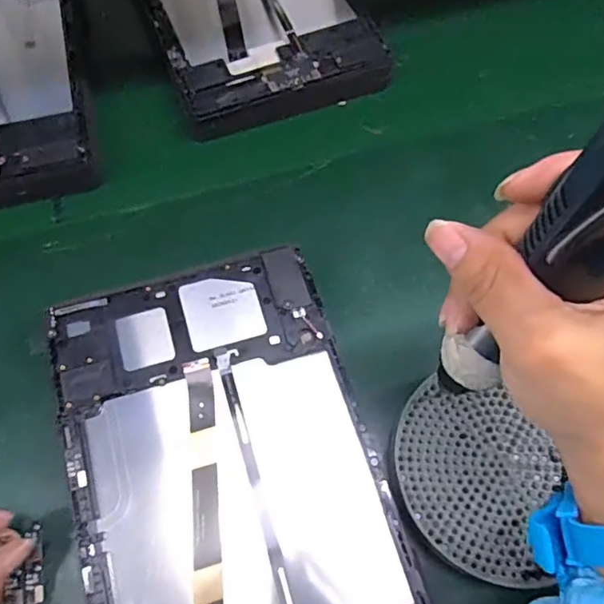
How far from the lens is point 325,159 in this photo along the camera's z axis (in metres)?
0.379

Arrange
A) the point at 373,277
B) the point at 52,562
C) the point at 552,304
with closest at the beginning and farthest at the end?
the point at 552,304, the point at 52,562, the point at 373,277

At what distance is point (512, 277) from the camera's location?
0.190 metres

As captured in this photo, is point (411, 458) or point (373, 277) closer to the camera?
point (411, 458)

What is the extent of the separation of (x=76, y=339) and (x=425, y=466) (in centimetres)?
19.9

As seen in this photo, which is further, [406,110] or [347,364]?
[406,110]

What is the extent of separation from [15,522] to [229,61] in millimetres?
318

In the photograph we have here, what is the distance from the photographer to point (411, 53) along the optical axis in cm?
43.2

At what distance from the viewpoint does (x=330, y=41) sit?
0.394 metres

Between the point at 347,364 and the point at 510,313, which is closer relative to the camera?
the point at 510,313

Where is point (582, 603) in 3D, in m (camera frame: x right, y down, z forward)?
(0.104, 0.112, 0.207)

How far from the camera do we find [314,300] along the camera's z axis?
0.308 m

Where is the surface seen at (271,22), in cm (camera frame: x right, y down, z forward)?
(-2.2, -19.8, 40.0)

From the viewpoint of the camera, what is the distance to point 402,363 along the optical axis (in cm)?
31.5

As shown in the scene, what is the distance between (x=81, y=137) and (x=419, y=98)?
23.4 centimetres

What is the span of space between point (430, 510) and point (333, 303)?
126 mm

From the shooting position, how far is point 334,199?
1.192 ft

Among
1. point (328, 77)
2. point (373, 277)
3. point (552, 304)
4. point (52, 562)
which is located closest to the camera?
point (552, 304)

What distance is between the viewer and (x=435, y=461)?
0.297 m

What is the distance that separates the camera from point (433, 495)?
0.289 metres

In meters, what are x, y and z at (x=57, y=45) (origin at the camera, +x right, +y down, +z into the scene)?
(-0.171, -0.179, 0.386)

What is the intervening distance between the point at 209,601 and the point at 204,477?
0.181 feet
